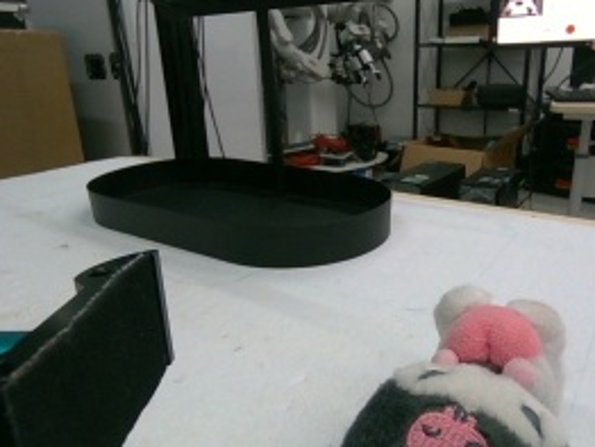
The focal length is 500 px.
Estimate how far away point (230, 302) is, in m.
0.289
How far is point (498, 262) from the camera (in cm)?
33.6
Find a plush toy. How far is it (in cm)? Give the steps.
Position in the image: (498, 336)
Opposite edges: (434, 310), (560, 362)
Span in the image = sqrt((560 - 434)^2 + (362 - 310)^2) = 136 px
Physical span: about 4.5 cm
Distance = focal length * physical span / span in the image = 500 * 4.5 / 136 = 16.5 cm
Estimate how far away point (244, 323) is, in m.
0.266
